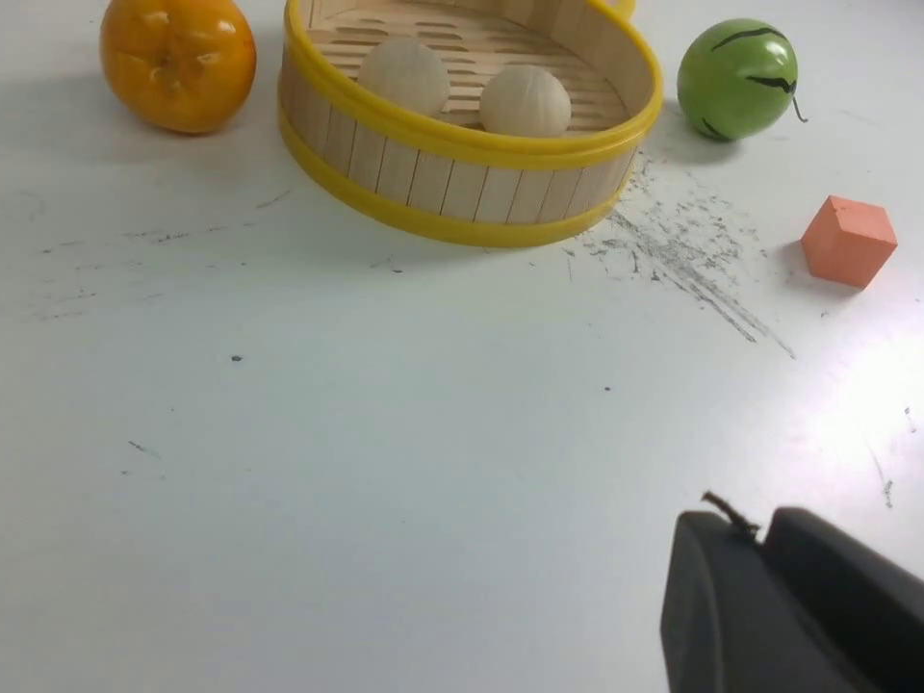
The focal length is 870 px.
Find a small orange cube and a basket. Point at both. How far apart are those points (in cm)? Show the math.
Small orange cube: at (848, 239), depth: about 49.5 cm
Basket: at (471, 186), depth: about 45.0 cm
Gap in the image plane: about 21.8 cm
Depth gap = 49.5 - 45.0 = 4.5 cm
Straight-line distance = sqrt(gap in the image plane^2 + depth gap^2) = sqrt(21.8^2 + 4.5^2) = 22.3 cm
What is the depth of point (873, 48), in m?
0.764
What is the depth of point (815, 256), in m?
0.516
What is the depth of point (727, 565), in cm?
9.9
